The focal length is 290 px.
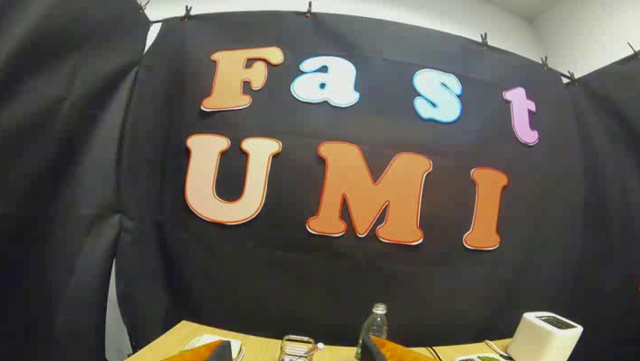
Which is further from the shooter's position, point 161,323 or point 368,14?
point 368,14

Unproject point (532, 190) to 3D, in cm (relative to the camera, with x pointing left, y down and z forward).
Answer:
(-75.2, 2.1, 81.2)

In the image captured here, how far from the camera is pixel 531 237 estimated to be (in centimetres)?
79.9

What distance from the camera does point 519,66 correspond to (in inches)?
33.46

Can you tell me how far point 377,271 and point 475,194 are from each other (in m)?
0.419

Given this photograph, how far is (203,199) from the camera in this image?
828 millimetres

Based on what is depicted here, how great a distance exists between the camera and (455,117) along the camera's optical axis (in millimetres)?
883

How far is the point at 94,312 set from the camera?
0.587 metres

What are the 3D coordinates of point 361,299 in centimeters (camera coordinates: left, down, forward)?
(-13.8, 41.9, 82.6)

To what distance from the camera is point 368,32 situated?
932 millimetres

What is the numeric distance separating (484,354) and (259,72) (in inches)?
47.55

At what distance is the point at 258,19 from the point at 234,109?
0.435 m

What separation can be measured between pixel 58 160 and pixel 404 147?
105.6 cm

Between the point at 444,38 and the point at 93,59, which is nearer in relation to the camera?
the point at 93,59

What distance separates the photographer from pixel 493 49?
35.08 inches

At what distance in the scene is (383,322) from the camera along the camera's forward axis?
1.857ft

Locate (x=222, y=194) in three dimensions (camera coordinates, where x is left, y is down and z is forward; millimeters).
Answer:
(295, 47, 834)

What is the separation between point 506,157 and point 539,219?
0.282 m

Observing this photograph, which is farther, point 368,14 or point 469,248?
point 368,14

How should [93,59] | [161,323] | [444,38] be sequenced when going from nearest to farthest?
1. [93,59]
2. [161,323]
3. [444,38]

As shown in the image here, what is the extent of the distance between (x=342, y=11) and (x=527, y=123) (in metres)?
0.838

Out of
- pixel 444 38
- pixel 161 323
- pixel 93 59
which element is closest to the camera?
pixel 93 59

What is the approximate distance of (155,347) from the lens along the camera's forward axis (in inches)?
19.66
